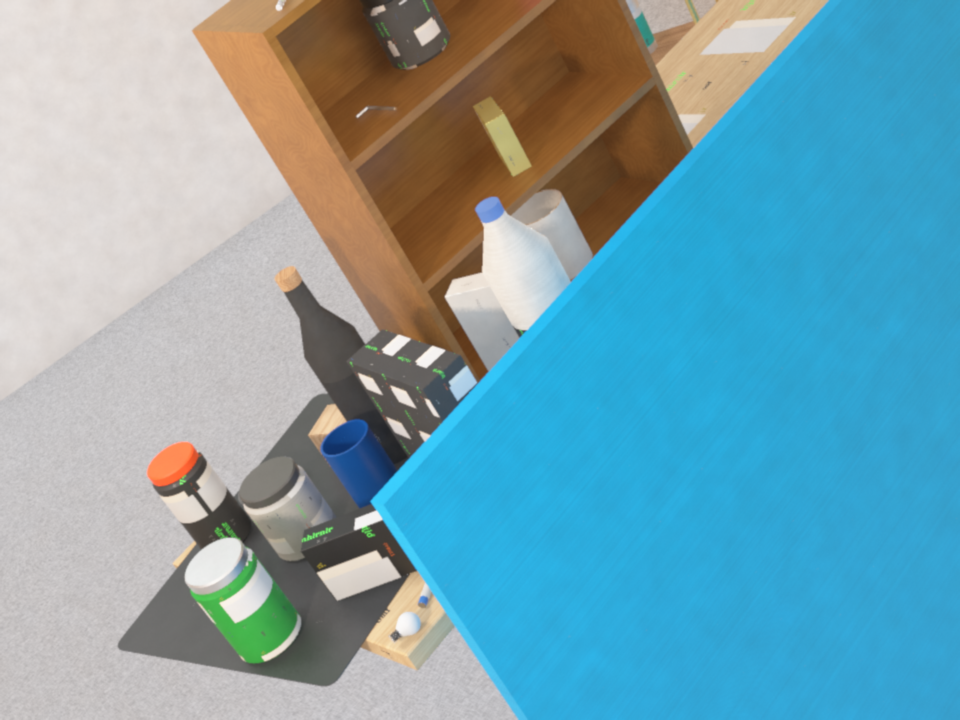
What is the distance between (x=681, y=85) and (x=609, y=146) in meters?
0.29

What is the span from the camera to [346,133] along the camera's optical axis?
198.4 centimetres

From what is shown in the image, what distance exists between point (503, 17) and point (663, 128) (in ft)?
1.04

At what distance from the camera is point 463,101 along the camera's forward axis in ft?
7.24

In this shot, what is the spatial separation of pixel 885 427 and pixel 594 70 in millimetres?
659

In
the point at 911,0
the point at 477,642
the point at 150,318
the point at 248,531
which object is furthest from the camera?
the point at 150,318

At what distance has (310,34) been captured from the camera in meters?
2.04

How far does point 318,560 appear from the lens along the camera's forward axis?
6.174 ft

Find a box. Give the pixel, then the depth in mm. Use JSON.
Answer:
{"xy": [502, 136], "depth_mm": 2091}

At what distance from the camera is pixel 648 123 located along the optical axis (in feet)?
7.38

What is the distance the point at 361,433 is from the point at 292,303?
0.19 m

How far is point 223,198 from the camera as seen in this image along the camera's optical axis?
539.4cm

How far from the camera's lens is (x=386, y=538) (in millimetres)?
1862

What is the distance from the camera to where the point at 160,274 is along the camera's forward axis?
5.38m

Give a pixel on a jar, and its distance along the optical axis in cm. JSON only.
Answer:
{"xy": [283, 504], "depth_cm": 196.8}

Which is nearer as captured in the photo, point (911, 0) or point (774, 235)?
point (774, 235)

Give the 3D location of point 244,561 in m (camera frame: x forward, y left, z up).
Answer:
(1.837, 0.274, -0.234)

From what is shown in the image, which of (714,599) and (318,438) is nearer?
(714,599)

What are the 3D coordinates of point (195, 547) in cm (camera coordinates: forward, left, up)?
(216.2, 38.9, -25.7)
